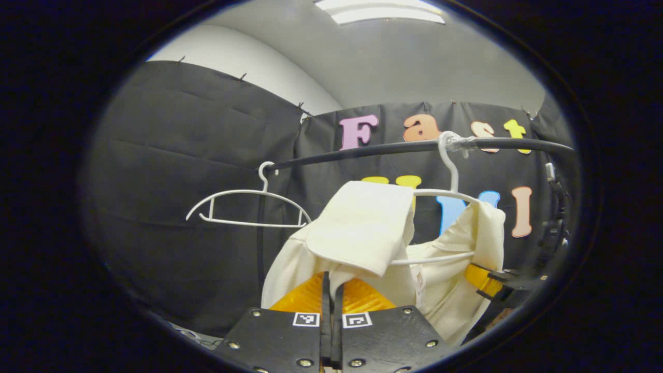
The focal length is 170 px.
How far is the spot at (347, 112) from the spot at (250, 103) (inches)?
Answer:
about 28.3 in
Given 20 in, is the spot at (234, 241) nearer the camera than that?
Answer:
no
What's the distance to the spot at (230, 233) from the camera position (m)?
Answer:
about 0.798 m
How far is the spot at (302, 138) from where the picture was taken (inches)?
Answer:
about 48.9 in
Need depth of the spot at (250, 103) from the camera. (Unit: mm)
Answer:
about 920 mm
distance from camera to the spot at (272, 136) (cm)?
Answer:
about 107.9 cm
